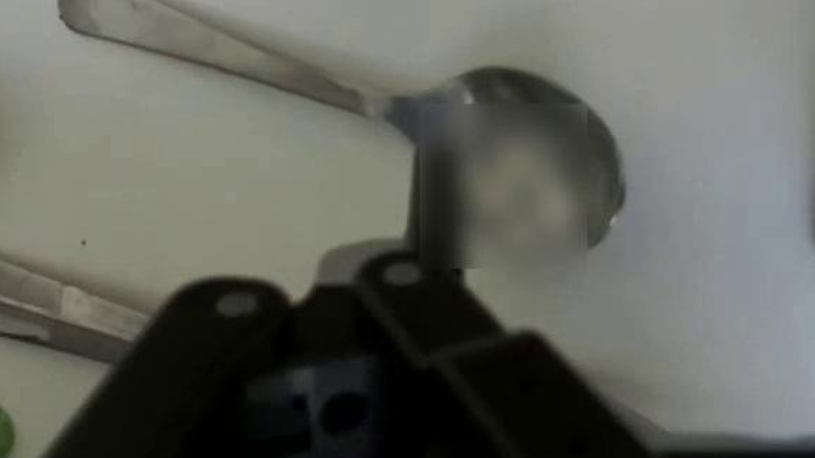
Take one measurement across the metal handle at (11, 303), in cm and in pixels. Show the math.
Physical span ≈ 1.6 cm
Edge pixels: (3, 336), (22, 266)
Apparent span = sqrt((22 - 3)^2 + (336 - 266)^2) = 73 px
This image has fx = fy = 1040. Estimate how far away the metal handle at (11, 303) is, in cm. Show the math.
Distance from the camera = focal length * physical span / apparent span = 1040 * 1.6 / 73 = 22.8 cm
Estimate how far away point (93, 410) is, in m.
0.098
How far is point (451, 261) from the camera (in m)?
0.130
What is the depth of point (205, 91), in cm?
21.5
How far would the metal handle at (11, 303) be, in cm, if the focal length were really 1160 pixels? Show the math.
Distance from the camera = focal length * physical span / apparent span = 1160 * 1.6 / 73 = 25.4 cm
